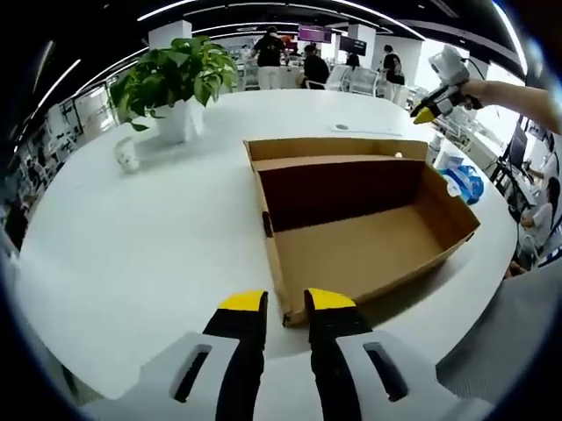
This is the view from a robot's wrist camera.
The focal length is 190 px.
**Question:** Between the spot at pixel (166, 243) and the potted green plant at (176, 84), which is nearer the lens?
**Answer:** The spot at pixel (166, 243)

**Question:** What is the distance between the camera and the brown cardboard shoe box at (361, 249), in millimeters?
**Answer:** About 237 millimeters

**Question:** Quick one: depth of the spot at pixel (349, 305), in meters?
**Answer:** About 0.085 meters

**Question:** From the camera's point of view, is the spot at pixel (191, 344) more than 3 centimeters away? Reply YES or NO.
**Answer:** YES

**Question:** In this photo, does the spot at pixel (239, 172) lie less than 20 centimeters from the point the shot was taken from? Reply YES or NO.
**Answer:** NO

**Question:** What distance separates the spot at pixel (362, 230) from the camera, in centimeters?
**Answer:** About 25.9 centimeters

